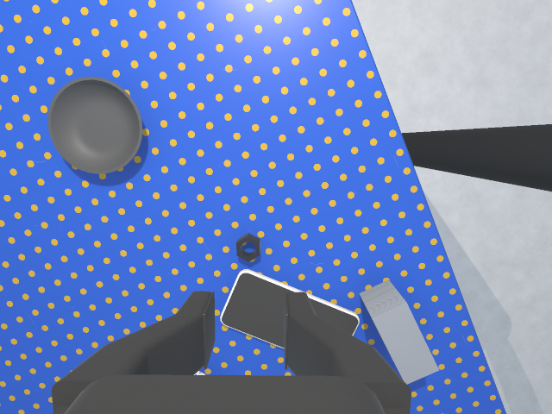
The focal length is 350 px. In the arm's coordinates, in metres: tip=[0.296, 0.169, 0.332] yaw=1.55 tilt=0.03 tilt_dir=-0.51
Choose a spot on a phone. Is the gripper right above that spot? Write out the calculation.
Phone: at (265, 309)
Going straight down, the gripper lands at: (267, 208)
Offset right in the picture ≈ -0.002 m
Offset up in the picture ≈ -0.117 m
Picture right, in the arm's axes = (cos(yaw), sin(yaw)) = (cos(1.55), sin(1.55)) = (0.021, 1.000)
Picture up, in the arm's axes = (-sin(yaw), cos(yaw)) = (-1.000, 0.021)
Move = offset right · picture right + offset up · picture up = -0.002 · (0.021, 1.000) + (-0.117) · (-1.000, 0.021) = (0.117, -0.004) m
New position = tip + move = (0.296, 0.169) + (0.117, -0.004) = (0.413, 0.165) m
Length of the move = √(0.117² + (-0.004)²) = 0.117 m
Lined up (within 0.02 m)? 0.117 ≥ 0.02, so no
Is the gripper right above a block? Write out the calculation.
Block: at (399, 331)
Going straight down, the gripper lands at: (267, 208)
Offset right in the picture ≈ 0.137 m
Offset up in the picture ≈ -0.114 m
Picture right, in the arm's axes = (cos(yaw), sin(yaw)) = (cos(1.55), sin(1.55)) = (0.021, 1.000)
Picture up, in the arm's axes = (-sin(yaw), cos(yaw)) = (-1.000, 0.021)
Move = offset right · picture right + offset up · picture up = 0.137 · (0.021, 1.000) + (-0.114) · (-1.000, 0.021) = (0.117, 0.135) m
New position = tip + move = (0.296, 0.169) + (0.117, 0.135) = (0.413, 0.304) m
Length of the move = √(0.117² + 0.135²) = 0.179 m
Lined up (within 0.02 m)? 0.179 ≥ 0.02, so no
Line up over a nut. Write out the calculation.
Nut: at (247, 254)
Going straight down, the gripper lands at: (267, 208)
Offset right in the picture ≈ -0.022 m
Offset up in the picture ≈ -0.051 m
Picture right, in the arm's axes = (cos(yaw), sin(yaw)) = (cos(1.55), sin(1.55)) = (0.021, 1.000)
Picture up, in the arm's axes = (-sin(yaw), cos(yaw)) = (-1.000, 0.021)
Move = offset right · picture right + offset up · picture up = -0.022 · (0.021, 1.000) + (-0.051) · (-1.000, 0.021) = (0.051, -0.023) m
New position = tip + move = (0.296, 0.169) + (0.051, -0.023) = (0.347, 0.146) m
Length of the move = √(0.051² + (-0.023)²) = 0.056 m
Lined up to begin with (within 0.02 m)? 0.056 ≥ 0.02, so no
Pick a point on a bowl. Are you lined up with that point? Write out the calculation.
Bowl: at (95, 125)
Going straight down, the gripper lands at: (267, 208)
Offset right in the picture ≈ -0.183 m
Offset up in the picture ≈ 0.087 m
Picture right, in the arm's axes = (cos(yaw), sin(yaw)) = (cos(1.55), sin(1.55)) = (0.021, 1.000)
Picture up, in the arm's axes = (-sin(yaw), cos(yaw)) = (-1.000, 0.021)
Move = offset right · picture right + offset up · picture up = -0.183 · (0.021, 1.000) + 0.087 · (-1.000, 0.021) = (-0.091, -0.181) m
New position = tip + move = (0.296, 0.169) + (-0.091, -0.181) = (0.205, -0.012) m
Length of the move = √((-0.091)² + (-0.181)²) = 0.203 m
Lined up (within 0.02 m)? 0.203 ≥ 0.02, so no
